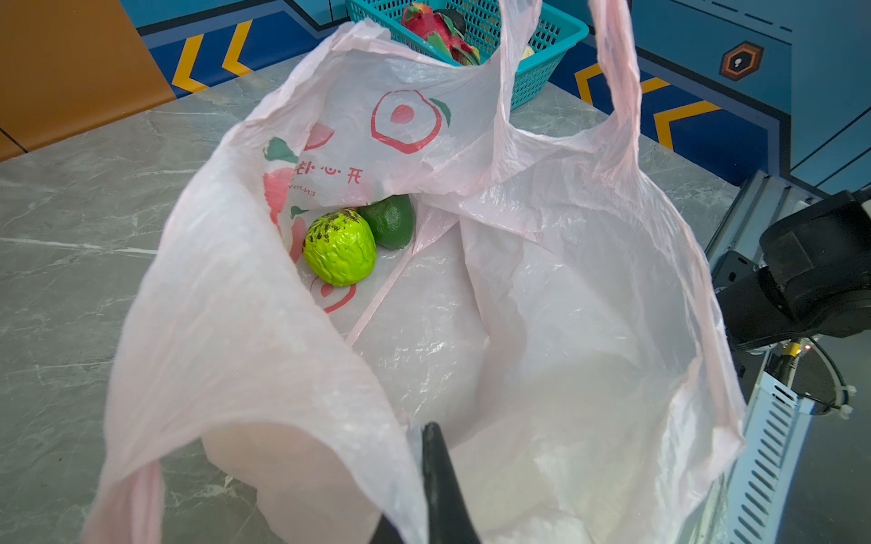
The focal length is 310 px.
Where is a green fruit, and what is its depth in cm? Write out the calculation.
Position in the image: (340, 242)
Opposite edges: (309, 264), (372, 233)
Span in pixels = sqrt((372 - 309)^2 + (264 - 233)^2) = 70 px
True span ≈ 6.7 cm
Depth = focal length * true span / span in pixels = 310 * 6.7 / 70 = 29.7 cm
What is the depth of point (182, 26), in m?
0.47
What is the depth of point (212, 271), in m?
0.08
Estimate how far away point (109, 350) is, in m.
0.29
